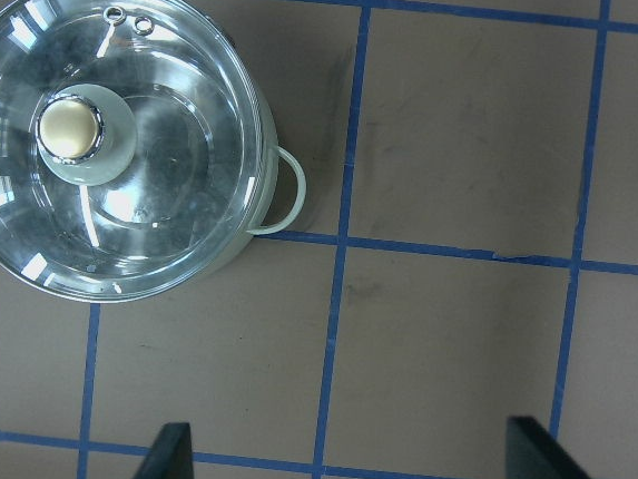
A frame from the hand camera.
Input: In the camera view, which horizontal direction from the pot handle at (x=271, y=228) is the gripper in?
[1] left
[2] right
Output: 2
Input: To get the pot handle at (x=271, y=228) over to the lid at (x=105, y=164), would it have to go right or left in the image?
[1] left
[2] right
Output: 1
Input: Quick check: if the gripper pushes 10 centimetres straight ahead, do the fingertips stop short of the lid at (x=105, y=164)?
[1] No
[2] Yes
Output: 2
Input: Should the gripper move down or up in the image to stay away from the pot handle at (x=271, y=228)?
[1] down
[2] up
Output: 1
